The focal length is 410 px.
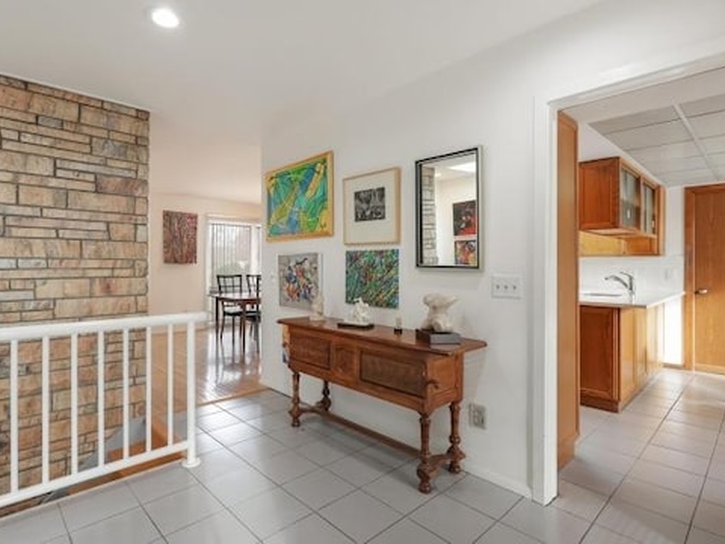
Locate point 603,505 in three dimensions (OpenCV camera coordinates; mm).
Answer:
(1193, 1167, 2148)

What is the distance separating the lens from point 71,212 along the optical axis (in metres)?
2.75

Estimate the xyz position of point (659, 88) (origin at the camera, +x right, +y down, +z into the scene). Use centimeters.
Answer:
(155, -97, 229)

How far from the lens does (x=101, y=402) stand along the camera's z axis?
83.8 inches

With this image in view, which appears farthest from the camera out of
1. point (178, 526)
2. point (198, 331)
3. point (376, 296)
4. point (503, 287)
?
point (198, 331)

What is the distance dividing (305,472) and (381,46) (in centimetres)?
247

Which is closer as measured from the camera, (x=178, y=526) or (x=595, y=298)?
(x=178, y=526)

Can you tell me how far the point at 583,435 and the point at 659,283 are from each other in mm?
2899

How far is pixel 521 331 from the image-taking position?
87.1 inches

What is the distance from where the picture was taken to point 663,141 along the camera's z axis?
3.37 m

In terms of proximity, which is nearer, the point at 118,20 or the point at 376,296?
the point at 118,20

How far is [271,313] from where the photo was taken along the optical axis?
153 inches

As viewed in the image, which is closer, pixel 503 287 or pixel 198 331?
pixel 503 287

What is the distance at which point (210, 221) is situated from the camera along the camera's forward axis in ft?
24.3

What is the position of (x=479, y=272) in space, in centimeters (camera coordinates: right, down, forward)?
(65, 0, 238)

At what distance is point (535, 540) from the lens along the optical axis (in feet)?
6.10

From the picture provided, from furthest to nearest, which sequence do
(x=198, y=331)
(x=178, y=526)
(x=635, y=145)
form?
1. (x=198, y=331)
2. (x=635, y=145)
3. (x=178, y=526)

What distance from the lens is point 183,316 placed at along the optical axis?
2.30 meters

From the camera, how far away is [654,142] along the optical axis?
11.2 ft

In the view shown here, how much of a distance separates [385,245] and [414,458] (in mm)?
1387

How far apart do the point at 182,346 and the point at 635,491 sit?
17.7 feet

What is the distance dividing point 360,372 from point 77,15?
2383mm

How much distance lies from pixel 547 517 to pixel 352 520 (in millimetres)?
933
